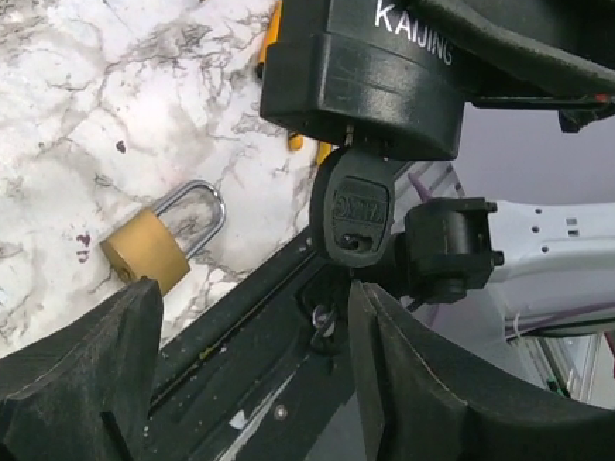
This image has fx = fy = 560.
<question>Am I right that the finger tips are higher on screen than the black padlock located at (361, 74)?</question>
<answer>No.</answer>
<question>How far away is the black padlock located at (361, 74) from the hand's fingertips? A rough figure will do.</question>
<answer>Estimated at 7 cm.</answer>
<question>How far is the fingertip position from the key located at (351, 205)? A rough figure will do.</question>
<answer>Roughly 4 cm.</answer>
